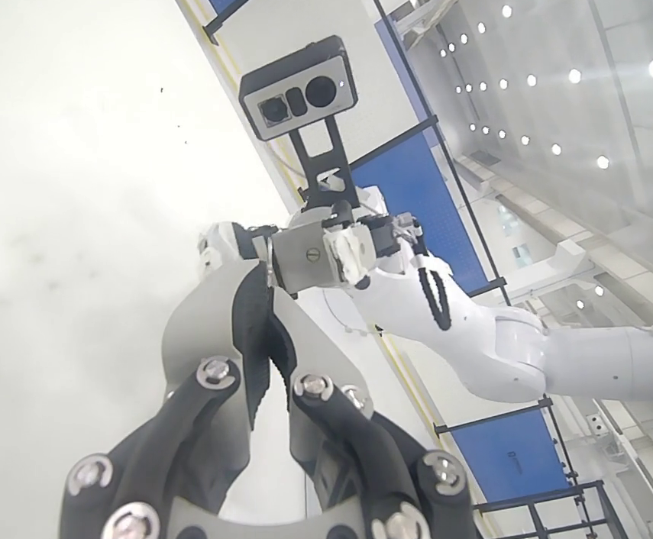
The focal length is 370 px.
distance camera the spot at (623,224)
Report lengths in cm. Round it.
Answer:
634 centimetres
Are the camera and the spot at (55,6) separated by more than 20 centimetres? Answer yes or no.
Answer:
Yes
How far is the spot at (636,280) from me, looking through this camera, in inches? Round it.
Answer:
237 inches
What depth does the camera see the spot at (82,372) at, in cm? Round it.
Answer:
18 centimetres
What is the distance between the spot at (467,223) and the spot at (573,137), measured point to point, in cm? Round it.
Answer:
493 centimetres
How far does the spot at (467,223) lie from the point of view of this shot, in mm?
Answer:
3092 millimetres
